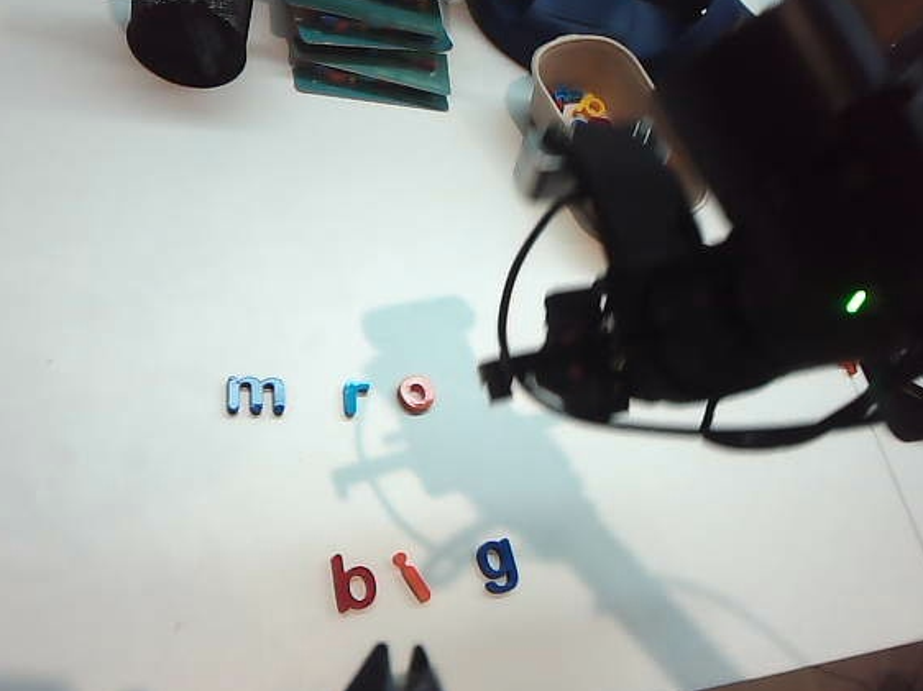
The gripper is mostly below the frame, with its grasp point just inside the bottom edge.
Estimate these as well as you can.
> how far do I still have to push forward to be even with the small green indicator light
Measure in inches. Round it. Say it as you would aloud.
Five inches.
> What direction, left or right, puts the gripper in line with the small green indicator light?
Right.
